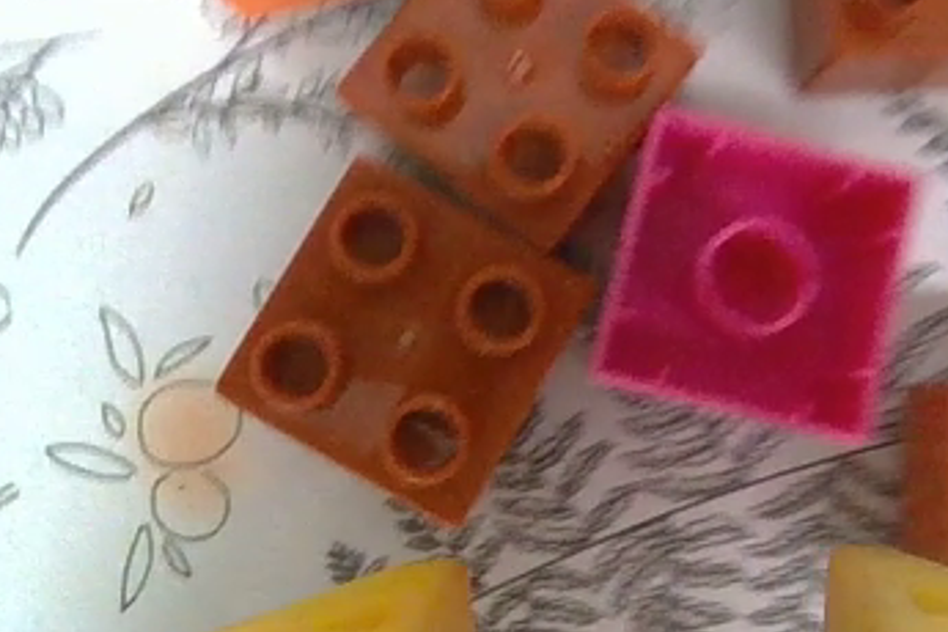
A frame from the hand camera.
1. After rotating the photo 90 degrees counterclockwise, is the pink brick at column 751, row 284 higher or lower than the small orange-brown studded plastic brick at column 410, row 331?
Higher.
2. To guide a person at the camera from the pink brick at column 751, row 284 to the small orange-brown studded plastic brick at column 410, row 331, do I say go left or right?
Left.
